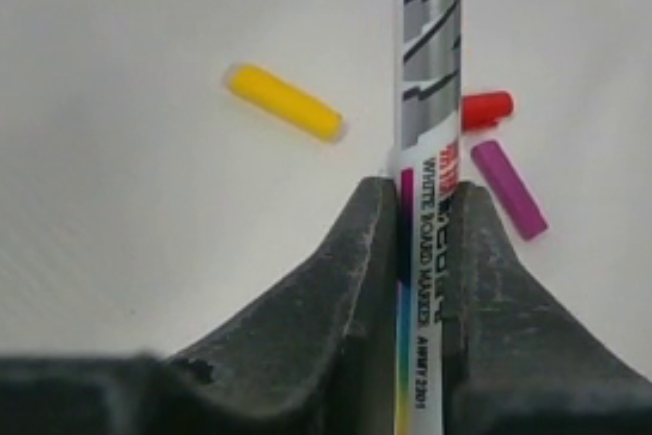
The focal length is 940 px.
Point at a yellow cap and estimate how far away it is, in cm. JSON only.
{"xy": [247, 80], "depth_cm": 33.6}
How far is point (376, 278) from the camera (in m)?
0.104
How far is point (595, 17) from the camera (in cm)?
43.4
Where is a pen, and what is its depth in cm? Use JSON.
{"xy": [428, 101], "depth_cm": 13.1}
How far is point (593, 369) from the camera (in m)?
0.078
